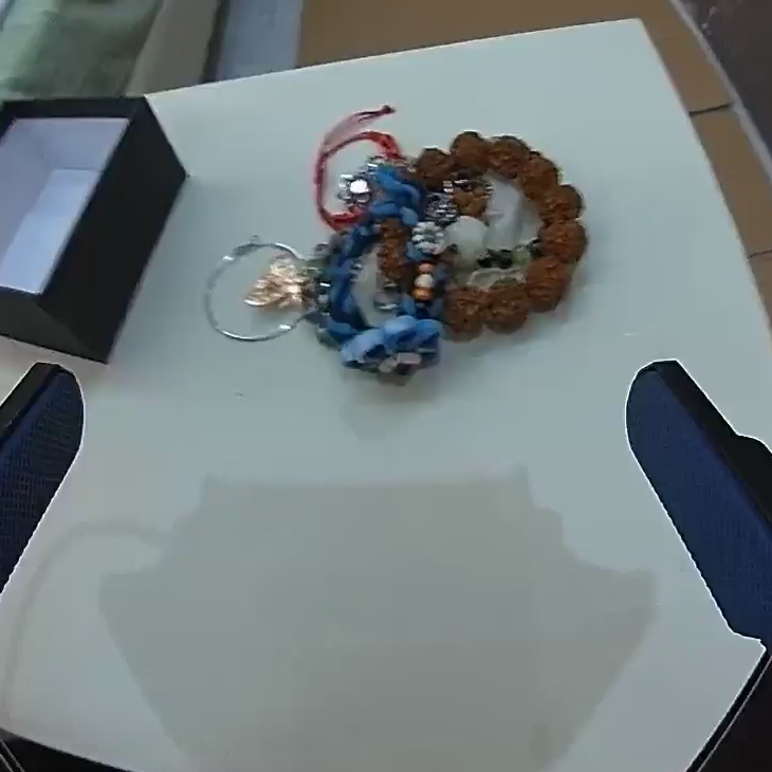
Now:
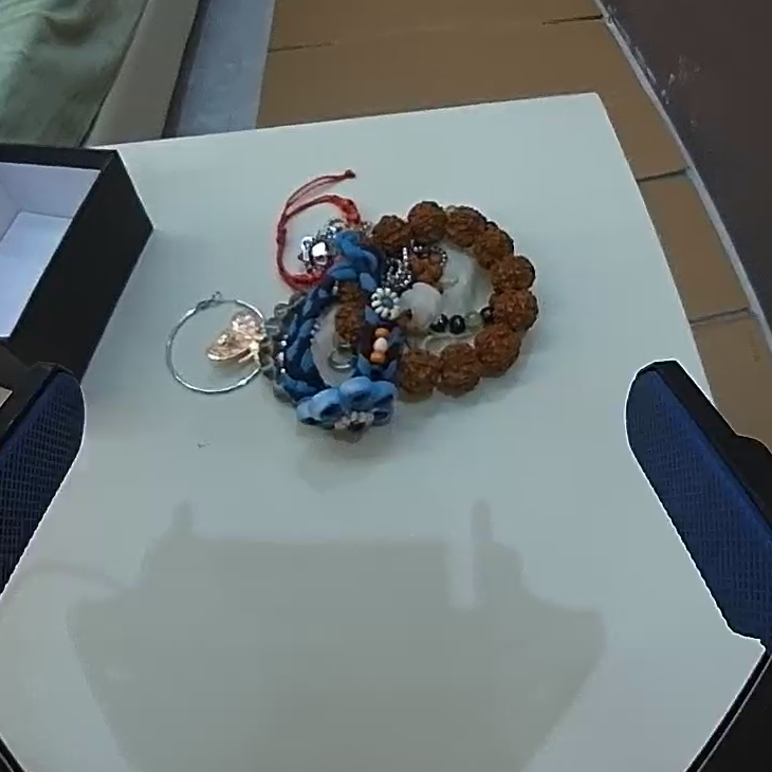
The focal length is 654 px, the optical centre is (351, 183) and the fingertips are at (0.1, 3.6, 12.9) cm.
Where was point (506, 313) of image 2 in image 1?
[555, 245]
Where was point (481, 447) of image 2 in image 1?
[533, 387]
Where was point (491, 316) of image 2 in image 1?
[539, 249]
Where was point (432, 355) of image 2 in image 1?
[479, 292]
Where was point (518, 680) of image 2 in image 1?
[568, 640]
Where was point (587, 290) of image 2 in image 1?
[638, 220]
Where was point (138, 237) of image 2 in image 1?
[171, 185]
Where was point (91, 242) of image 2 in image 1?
[122, 193]
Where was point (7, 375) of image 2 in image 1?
[39, 335]
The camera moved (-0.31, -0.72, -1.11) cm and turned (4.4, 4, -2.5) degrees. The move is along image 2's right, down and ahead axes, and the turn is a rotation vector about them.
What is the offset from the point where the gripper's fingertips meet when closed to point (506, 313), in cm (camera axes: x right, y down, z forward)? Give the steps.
Match in image 1: (555, 245)
Lens distortion: too large to triangulate
Estimated depth ≈ 25.7 cm
Right of the camera ≈ 6.3 cm
Down from the camera ≈ 5.3 cm
From the fingertips = (right, down, depth) − fingertips = (6.3, 5.3, 25.7) − (0.1, 3.6, 12.9) = (6.2, 1.7, 12.8) cm
Between the fingers? no
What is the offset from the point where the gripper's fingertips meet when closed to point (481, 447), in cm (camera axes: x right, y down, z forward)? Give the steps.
Match in image 1: (533, 387)
Lens distortion: too large to triangulate
Estimated depth ≈ 23.8 cm
Right of the camera ≈ 5.1 cm
Down from the camera ≈ 10.4 cm
From the fingertips = (right, down, depth) − fingertips = (5.1, 10.4, 23.8) − (0.1, 3.6, 12.9) = (5.0, 6.8, 10.9) cm
Between the fingers? no
